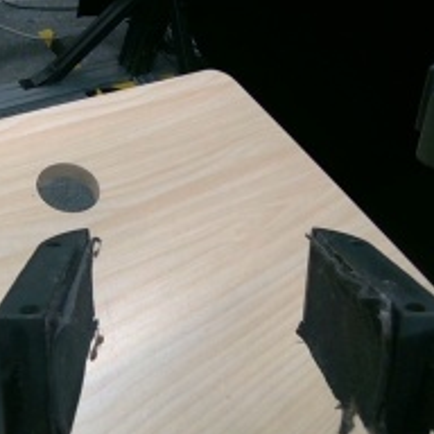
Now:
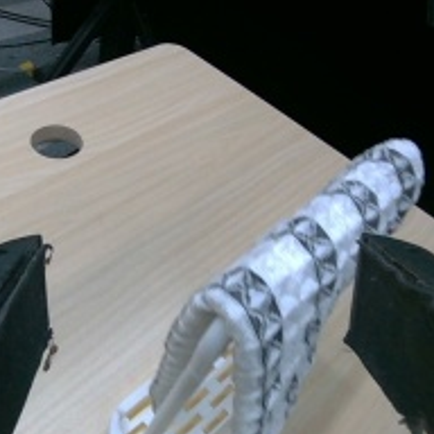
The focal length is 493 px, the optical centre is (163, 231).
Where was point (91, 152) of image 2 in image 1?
[107, 208]
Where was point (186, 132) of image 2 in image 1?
[223, 193]
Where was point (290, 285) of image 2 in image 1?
out of view
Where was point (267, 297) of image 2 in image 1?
out of view
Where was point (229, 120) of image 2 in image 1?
[273, 184]
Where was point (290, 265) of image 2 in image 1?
out of view
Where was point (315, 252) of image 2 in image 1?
out of view
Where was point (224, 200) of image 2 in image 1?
[258, 294]
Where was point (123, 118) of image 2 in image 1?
[151, 165]
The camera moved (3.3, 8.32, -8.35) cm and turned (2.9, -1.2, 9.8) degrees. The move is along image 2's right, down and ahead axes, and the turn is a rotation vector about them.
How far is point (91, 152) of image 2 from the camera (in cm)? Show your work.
Same point in image 1: (107, 208)
Lens distortion: small
Corrected for the turn = (107, 208) rotated by (-2.9, 1.2, -9.8) degrees = (116, 242)
Parallax in y = 242 - 152 = 90 px
Pixels from centre = 242 - 231 = 11 px
Depth = (focal length × move down - pixels from centre × move ahead) / parallax = (493 × 8.32 - 11 × (-8.35)) / 90 = (4101.76 - (-91.85)) / 90 = 4193.61 / 90 = 46.6 cm
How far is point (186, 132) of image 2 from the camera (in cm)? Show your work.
Same point in image 1: (223, 193)
Lens distortion: small
Corrected for the turn = (223, 193) rotated by (-2.9, 1.2, -9.8) degrees = (228, 207)
Parallax in y = 207 - 132 = 75 px
Pixels from centre = 207 - 231 = -24 px
Depth = (focal length × move down - pixels from centre × move ahead) / parallax = (493 × 8.32 - (-24) × (-8.35)) / 75 = (4101.76 - 200.4) / 75 = 3901.36 / 75 = 52.0 cm
